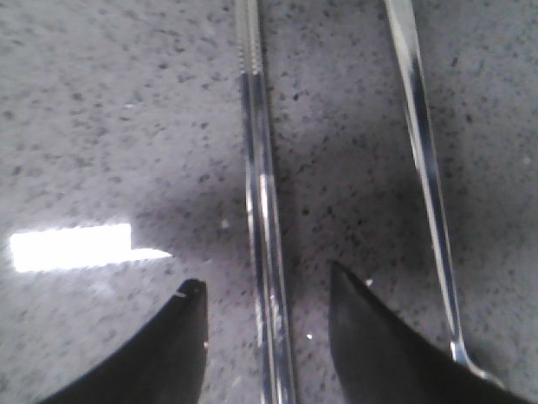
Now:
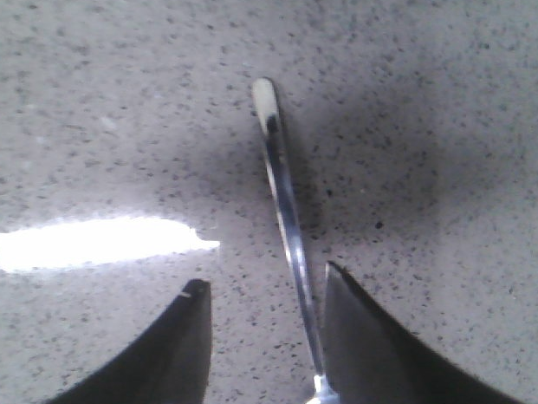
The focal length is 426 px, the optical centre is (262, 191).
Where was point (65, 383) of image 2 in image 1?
hidden
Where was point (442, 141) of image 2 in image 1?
out of view
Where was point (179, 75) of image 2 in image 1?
out of view
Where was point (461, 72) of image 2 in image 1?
out of view
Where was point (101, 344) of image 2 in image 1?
hidden
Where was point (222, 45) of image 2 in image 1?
out of view
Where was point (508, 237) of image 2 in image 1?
out of view
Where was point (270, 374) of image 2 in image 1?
hidden
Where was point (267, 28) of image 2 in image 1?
out of view
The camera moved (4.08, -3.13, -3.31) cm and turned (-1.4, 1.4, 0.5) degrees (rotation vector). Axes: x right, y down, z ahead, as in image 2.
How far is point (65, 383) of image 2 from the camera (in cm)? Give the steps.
Same point in image 1: hidden, so can't triangulate
Depth by eye ≈ 19.5 cm
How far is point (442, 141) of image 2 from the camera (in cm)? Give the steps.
Same point in image 1: out of view, so can't triangulate
Depth by eye ≈ 18.7 cm
